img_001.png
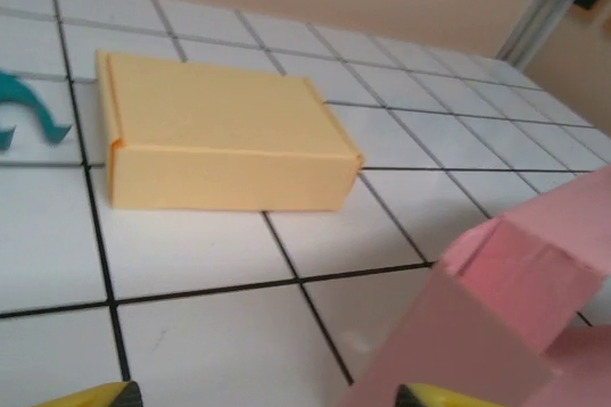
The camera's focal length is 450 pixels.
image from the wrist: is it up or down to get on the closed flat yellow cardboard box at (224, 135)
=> up
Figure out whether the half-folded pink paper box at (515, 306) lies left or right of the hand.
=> right
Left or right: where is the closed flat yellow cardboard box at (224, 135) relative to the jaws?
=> left
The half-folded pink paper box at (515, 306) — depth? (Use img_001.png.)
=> 15.7 centimetres
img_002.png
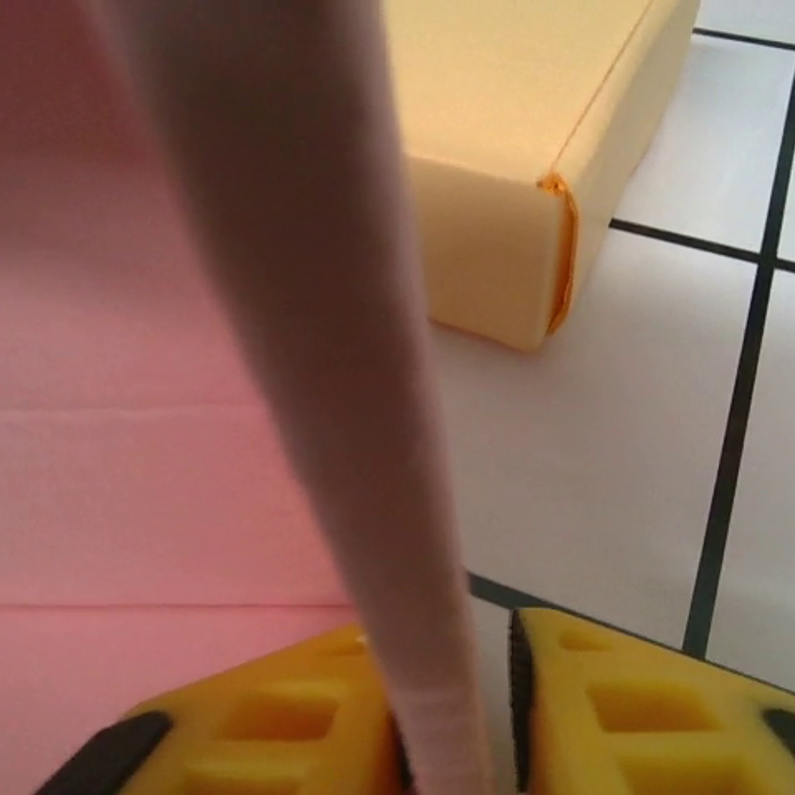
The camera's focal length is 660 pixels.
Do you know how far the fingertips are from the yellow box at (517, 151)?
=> 8.3 centimetres
